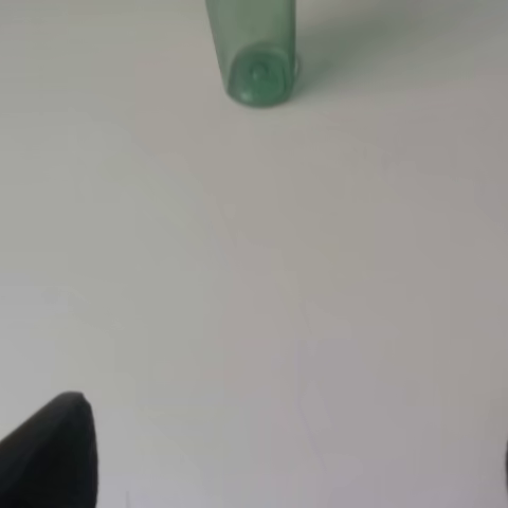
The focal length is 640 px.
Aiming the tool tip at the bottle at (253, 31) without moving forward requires 1.7 cm to the left and 4.6 cm up.
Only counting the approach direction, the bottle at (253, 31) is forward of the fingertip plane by 36.0 cm.
